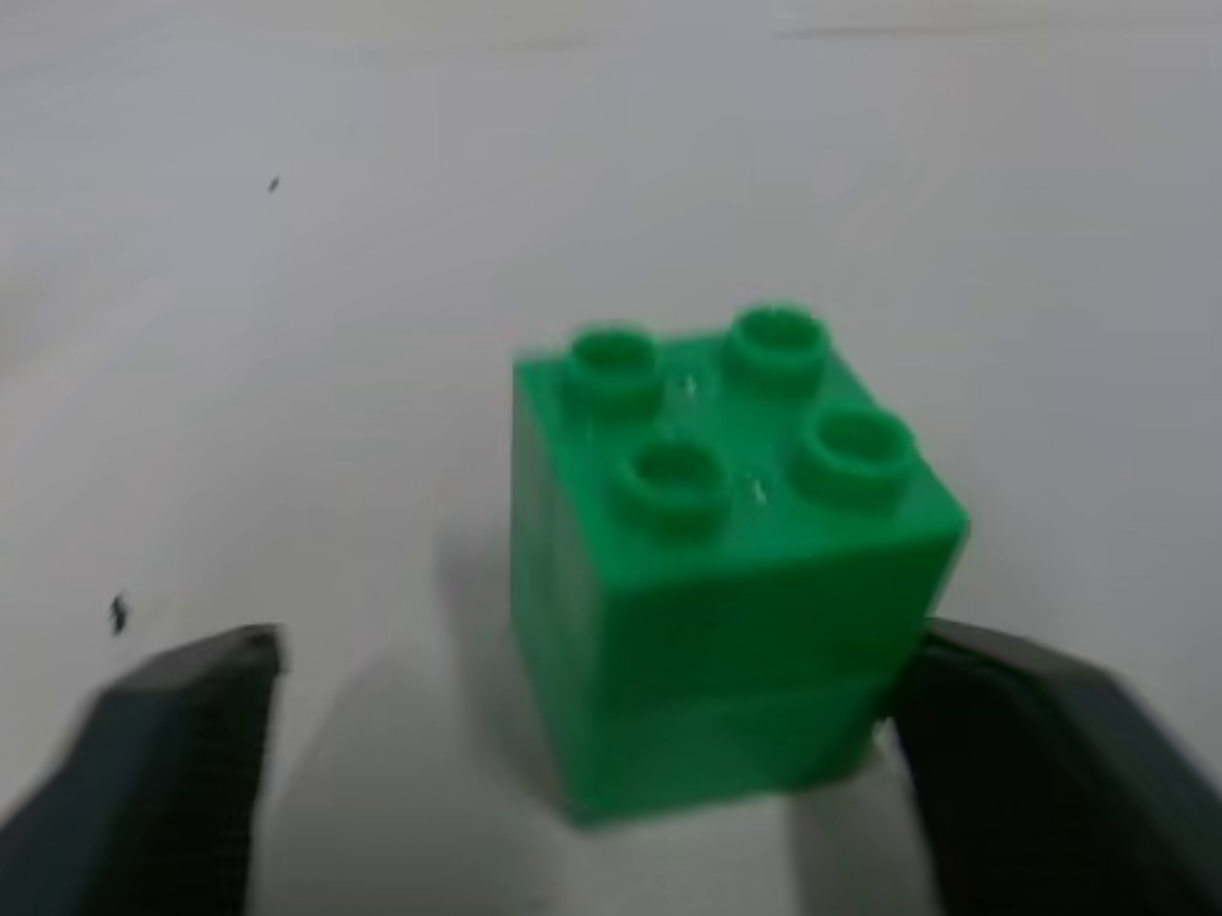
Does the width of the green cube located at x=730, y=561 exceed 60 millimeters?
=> No.
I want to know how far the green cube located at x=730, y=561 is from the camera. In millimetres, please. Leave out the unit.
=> 77
